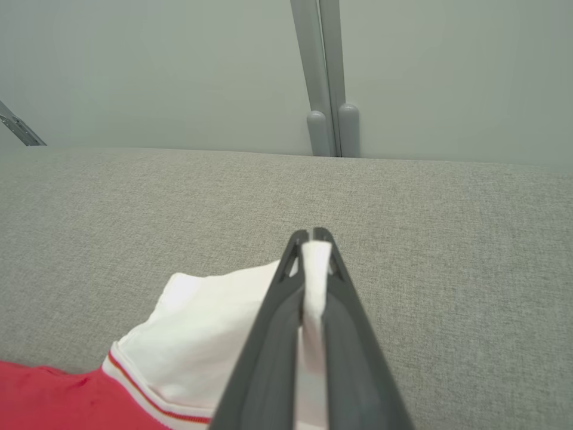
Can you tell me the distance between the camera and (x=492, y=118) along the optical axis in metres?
0.476

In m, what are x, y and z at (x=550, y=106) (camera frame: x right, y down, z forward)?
(0.415, -0.171, 0.430)

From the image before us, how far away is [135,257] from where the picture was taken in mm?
253

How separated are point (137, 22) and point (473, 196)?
0.606 metres

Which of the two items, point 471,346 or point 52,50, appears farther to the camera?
point 52,50

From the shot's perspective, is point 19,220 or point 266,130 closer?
point 19,220

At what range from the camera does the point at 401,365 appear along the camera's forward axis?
6.46 inches

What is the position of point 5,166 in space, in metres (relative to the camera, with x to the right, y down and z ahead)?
(-0.403, -0.069, 0.424)

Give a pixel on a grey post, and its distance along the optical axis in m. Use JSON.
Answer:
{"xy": [320, 78], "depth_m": 0.510}

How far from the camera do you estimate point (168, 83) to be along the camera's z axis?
2.019 feet

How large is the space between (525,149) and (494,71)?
0.169m

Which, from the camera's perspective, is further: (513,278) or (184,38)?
(184,38)

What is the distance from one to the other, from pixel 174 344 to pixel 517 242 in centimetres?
22.5

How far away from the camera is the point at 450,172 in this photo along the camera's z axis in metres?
0.252

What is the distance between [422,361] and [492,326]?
48mm

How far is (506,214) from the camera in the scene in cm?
21.4

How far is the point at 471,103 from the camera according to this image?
1.541 ft

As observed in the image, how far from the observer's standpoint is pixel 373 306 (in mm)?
188
